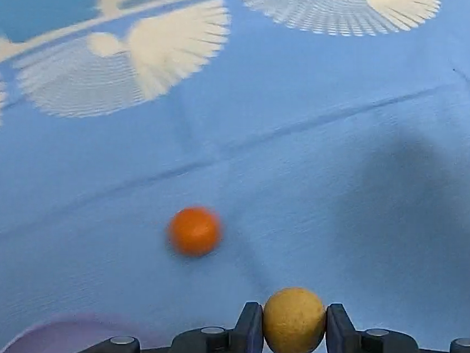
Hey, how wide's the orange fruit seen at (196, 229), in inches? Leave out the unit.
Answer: 1.6
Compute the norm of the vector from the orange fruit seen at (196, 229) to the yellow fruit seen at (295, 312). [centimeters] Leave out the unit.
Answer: 17.2
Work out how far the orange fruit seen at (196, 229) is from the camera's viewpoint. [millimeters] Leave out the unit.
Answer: 288
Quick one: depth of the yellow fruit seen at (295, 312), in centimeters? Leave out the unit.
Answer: 13.3
